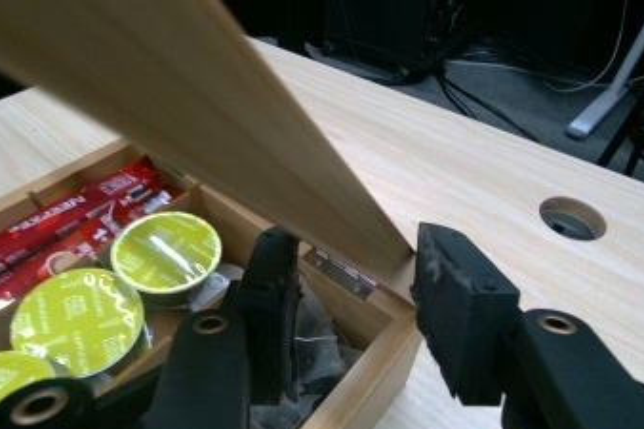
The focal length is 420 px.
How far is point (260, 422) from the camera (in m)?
0.162
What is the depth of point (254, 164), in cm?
5.7
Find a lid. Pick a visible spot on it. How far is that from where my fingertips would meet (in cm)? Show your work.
Where the fingertips would meet: pixel (354, 252), depth ≈ 11.2 cm
Lid: pixel (77, 323), depth ≈ 18.5 cm
Ahead = object depth − fingertip depth = 18.5 − 11.2 = 7.3 cm
Right of the fingertips ≈ -11.9 cm
Down from the fingertips ≈ 3.6 cm
Distance = √(ahead² + right² + down²) = √(7.3² + (-11.9)² + 3.6²) = 14.4 cm
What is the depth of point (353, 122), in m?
0.426
